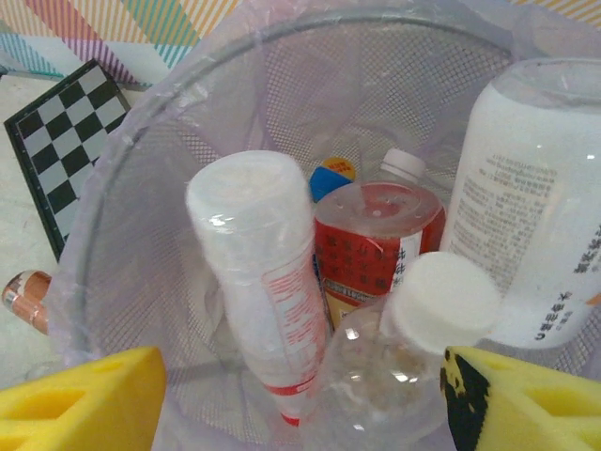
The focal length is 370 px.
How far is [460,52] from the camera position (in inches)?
7.53

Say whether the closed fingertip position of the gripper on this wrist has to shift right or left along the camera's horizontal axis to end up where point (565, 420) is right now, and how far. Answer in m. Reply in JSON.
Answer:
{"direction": "right", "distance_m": 0.042}

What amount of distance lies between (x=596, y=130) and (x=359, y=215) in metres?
0.110

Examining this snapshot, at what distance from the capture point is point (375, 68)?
0.746 feet

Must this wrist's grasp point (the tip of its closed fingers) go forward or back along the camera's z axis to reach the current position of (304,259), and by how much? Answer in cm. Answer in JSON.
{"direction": "forward", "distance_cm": 6.5}

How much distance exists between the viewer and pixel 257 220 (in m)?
0.139

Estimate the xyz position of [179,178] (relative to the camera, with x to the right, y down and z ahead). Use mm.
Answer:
(-73, -30, 233)

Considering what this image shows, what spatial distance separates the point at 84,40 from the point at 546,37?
61.8 cm

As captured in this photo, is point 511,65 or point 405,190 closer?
point 511,65

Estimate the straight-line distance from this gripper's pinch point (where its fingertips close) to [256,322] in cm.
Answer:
7.3

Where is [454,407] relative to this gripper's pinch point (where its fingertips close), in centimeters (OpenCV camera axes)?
(3.6, 0.7, -0.7)

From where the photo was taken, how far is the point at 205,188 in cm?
14.5

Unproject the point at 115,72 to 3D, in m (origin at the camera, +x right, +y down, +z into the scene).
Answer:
(-0.301, -0.258, 0.612)

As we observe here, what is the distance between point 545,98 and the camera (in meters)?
0.117

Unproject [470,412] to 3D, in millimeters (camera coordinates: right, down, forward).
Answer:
(37, 40, 78)

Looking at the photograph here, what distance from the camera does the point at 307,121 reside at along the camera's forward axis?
0.913 ft

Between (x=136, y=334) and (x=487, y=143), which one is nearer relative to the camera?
(x=487, y=143)

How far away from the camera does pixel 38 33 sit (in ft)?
1.879

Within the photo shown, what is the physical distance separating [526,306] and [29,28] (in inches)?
29.19

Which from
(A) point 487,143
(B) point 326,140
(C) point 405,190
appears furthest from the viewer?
(B) point 326,140

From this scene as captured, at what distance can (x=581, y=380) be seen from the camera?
7.0 cm

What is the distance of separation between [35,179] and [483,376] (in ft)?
2.069

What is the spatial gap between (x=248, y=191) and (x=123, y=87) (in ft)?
1.949

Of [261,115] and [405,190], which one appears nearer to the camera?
[405,190]

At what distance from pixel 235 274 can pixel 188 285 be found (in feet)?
0.400

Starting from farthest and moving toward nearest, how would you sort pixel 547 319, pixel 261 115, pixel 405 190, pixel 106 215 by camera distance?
pixel 261 115, pixel 405 190, pixel 106 215, pixel 547 319

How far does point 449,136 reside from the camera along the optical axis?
0.248 m
